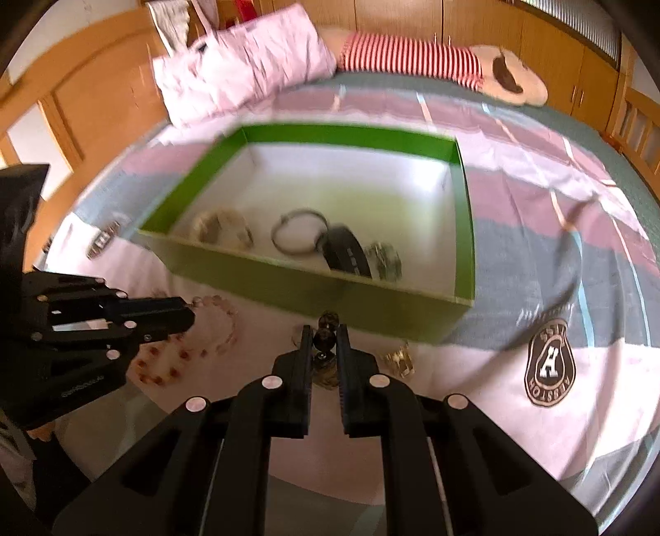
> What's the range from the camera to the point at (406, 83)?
60.1 centimeters or so.
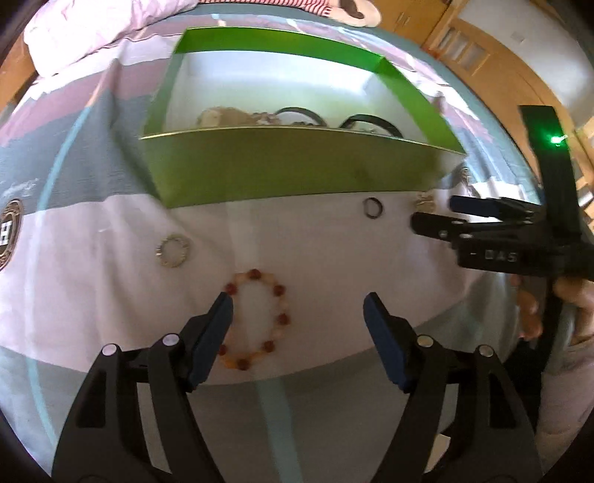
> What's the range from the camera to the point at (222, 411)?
10.3 centimeters or so.
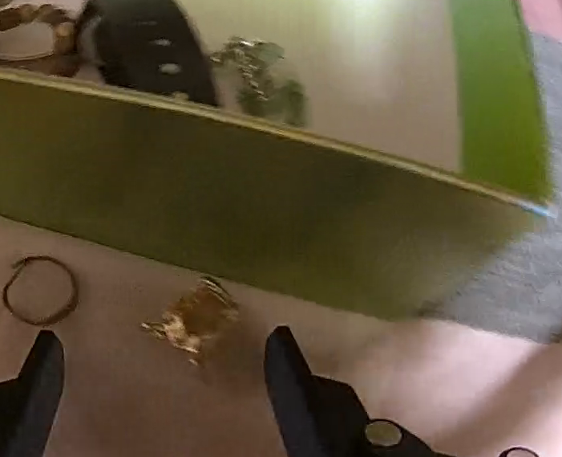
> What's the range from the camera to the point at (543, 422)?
13.2 centimeters or so.
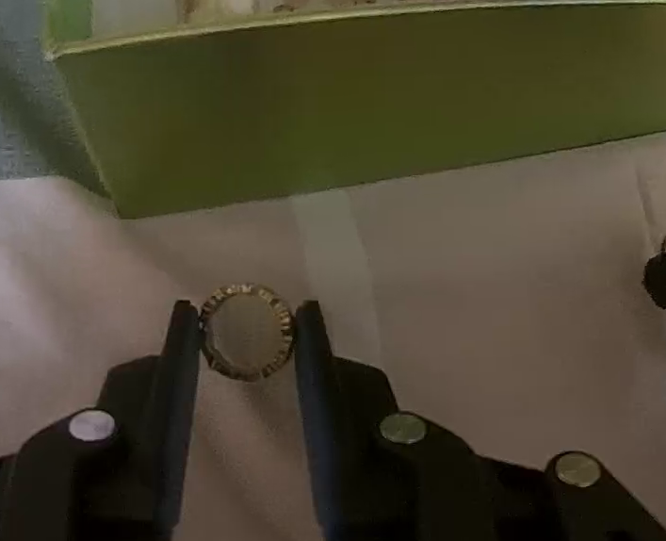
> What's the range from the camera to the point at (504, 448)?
14.2 centimeters or so.
